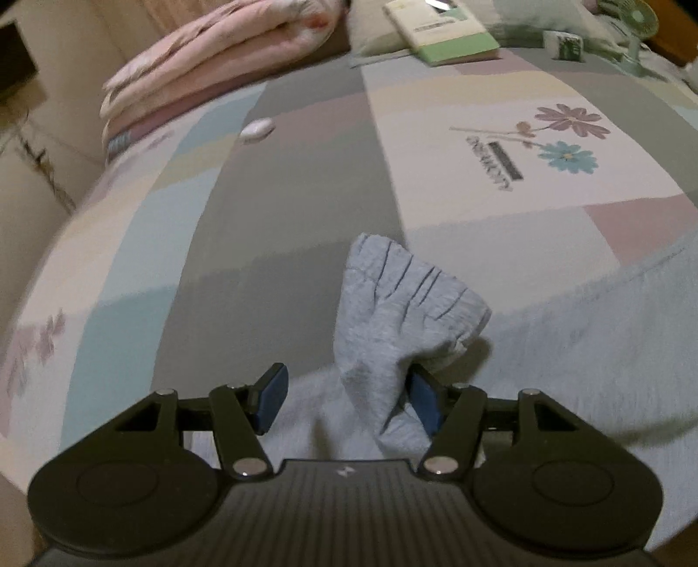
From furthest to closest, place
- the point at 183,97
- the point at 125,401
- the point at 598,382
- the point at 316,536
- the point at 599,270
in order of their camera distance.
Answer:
the point at 183,97 > the point at 125,401 > the point at 599,270 > the point at 598,382 > the point at 316,536

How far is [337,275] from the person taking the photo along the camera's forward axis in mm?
259

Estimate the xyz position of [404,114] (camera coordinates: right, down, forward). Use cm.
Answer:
(8.1, -24.8, 39.3)

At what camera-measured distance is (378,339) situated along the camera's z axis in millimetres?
156

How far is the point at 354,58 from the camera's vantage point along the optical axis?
625 millimetres

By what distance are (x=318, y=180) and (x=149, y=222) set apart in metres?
0.28

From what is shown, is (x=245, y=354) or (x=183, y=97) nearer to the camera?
(x=245, y=354)

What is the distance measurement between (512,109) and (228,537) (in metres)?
0.50

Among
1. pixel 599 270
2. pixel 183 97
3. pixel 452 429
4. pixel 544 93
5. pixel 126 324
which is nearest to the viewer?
pixel 452 429

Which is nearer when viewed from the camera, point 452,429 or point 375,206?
point 452,429

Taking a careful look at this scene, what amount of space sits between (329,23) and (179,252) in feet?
2.30

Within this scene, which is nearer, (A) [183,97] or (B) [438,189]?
(B) [438,189]

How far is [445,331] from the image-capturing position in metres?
0.15

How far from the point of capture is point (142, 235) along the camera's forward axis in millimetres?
411

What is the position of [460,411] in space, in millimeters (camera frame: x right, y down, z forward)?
(32, 32, 83)

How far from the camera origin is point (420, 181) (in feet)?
0.98

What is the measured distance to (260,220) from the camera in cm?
33.3

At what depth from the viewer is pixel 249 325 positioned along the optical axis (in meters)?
0.26

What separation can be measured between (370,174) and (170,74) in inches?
32.48

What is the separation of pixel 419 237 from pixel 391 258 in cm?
8.6

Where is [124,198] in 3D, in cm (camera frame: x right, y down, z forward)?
(-46.4, -20.3, 54.5)

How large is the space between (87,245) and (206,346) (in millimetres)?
478

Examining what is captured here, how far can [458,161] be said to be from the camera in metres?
0.30
